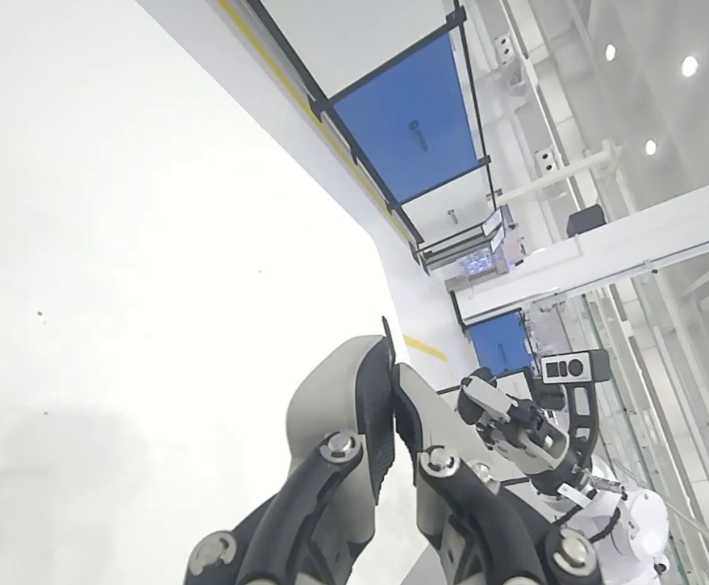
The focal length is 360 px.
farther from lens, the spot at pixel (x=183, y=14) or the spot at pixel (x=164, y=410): the spot at pixel (x=183, y=14)
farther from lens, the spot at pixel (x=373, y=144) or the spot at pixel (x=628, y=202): the spot at pixel (x=628, y=202)
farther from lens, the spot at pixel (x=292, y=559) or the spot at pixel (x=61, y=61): the spot at pixel (x=61, y=61)
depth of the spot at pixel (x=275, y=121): 1.73 m
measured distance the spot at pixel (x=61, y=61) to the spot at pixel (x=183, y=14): 1.43 m
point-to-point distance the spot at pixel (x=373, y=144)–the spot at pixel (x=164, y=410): 2.38 m
